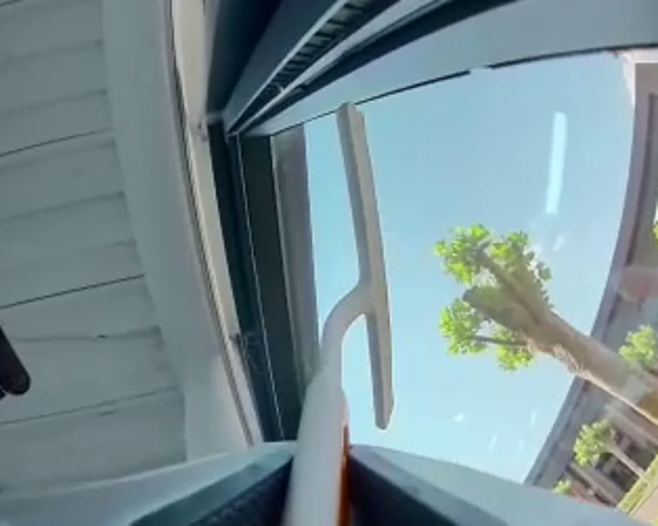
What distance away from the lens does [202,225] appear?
0.490m

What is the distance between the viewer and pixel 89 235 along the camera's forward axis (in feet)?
4.181

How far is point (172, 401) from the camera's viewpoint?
1.655 m

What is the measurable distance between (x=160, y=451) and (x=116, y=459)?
30.5 centimetres

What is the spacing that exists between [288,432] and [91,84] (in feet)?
5.108

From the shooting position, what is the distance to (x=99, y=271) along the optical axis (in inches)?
52.38

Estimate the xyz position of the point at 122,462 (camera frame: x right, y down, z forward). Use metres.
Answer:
(-1.348, 1.271, 1.621)

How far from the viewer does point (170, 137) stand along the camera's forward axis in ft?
3.547

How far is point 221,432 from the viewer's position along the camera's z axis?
0.876 m

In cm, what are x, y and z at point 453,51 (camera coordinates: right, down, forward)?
(4.9, -8.5, 11.1)

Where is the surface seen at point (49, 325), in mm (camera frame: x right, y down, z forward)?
(-1415, 293, 1282)

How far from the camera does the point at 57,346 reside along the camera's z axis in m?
1.319

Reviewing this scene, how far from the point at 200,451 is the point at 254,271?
656mm

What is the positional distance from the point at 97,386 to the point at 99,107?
4.669 feet

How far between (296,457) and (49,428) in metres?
2.296

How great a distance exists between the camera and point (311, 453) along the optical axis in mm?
89

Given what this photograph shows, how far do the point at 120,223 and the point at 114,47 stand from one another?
2.506ft

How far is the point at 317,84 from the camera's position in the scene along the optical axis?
0.186 meters
